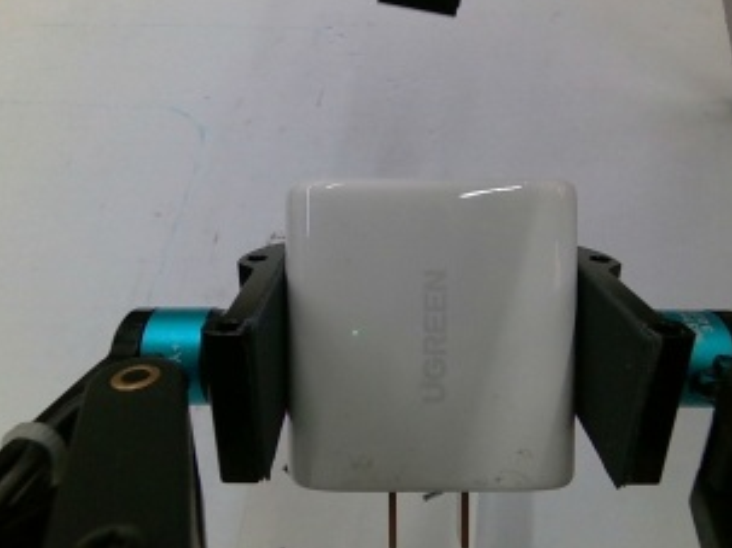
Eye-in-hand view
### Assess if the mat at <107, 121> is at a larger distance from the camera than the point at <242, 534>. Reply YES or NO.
YES.

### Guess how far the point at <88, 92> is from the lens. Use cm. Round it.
Close to 34 cm.

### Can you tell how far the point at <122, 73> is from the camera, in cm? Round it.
Looks like 34 cm.

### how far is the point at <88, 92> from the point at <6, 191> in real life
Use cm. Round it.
The distance is about 8 cm.

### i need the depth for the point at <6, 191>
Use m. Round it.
I'd say 0.31 m.

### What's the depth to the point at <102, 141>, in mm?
Roughly 318 mm from the viewpoint.

